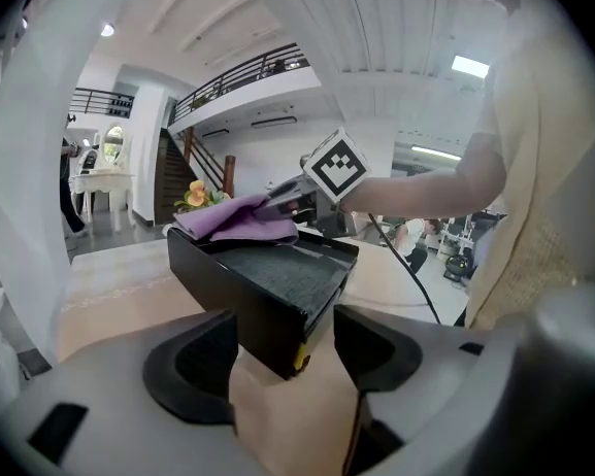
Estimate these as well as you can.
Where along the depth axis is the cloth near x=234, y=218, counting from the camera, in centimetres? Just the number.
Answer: 24.1
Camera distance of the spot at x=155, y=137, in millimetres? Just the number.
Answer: 1376
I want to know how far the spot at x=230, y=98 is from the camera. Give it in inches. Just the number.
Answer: 91.6
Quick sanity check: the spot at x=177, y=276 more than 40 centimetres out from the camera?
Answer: No.
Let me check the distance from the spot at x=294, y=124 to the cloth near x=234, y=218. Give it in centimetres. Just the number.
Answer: 374.1
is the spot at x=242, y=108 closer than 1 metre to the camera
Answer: No.
